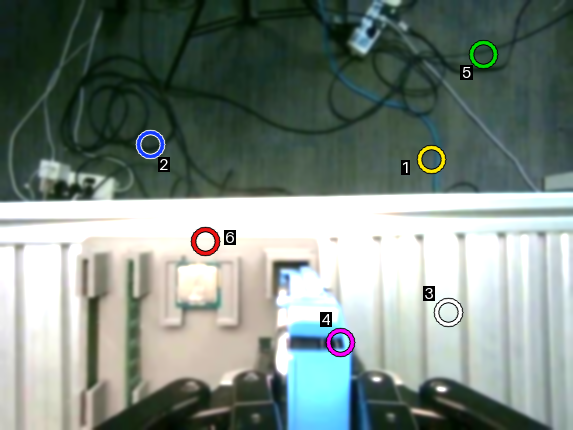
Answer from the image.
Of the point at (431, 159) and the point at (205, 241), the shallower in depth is the point at (205, 241).
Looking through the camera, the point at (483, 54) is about 112.7cm away.
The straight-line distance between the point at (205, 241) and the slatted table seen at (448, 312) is 22.6cm.
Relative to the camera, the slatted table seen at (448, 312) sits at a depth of 32.0cm.
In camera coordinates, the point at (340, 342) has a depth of 12.1cm.
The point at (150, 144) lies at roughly 110.3cm from the camera.
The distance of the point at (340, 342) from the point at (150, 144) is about 111.2cm.
